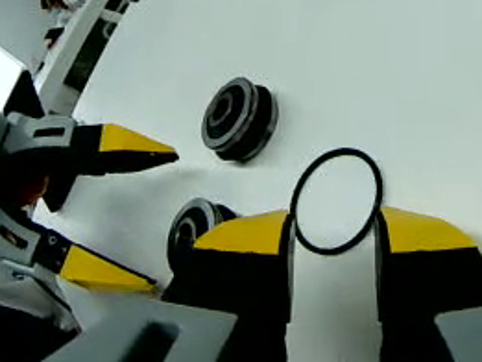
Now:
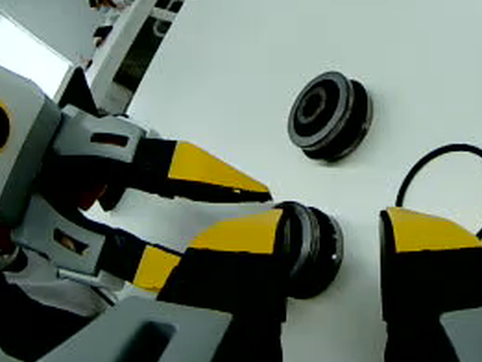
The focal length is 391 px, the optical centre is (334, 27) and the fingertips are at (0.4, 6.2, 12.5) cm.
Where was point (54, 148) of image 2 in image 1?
[3, 148]
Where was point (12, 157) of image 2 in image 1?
out of view
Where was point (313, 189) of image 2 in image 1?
[223, 187]
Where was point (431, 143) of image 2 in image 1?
[324, 146]
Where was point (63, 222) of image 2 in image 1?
[8, 220]
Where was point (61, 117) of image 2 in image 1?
[7, 124]
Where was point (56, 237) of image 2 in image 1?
[1, 232]
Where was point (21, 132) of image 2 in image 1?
out of view
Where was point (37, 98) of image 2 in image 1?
out of view
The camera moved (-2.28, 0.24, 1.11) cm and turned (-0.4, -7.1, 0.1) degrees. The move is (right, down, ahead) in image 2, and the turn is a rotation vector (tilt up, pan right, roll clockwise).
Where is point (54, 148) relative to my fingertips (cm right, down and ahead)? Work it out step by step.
In image 1: (3, 148)
Lens distortion: too large to triangulate
Estimated depth ~ 16.2 cm
Right of the camera ~ -14.9 cm
Down from the camera ~ 6.5 cm
From the fingertips = (right, down, depth) - fingertips = (-14.9, 6.5, 16.2) - (0.4, 6.2, 12.5) = (-15.3, 0.3, 3.7) cm
Between the fingers? no
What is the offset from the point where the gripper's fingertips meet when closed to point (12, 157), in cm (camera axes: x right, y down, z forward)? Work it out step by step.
In image 1: out of view, so can't triangulate
Estimated depth ~ 13.1 cm
Right of the camera ~ -15.4 cm
Down from the camera ~ 6.2 cm
From the fingertips = (right, down, depth) - fingertips = (-15.4, 6.2, 13.1) - (0.4, 6.2, 12.5) = (-15.8, 0.0, 0.6) cm
Between the fingers? no
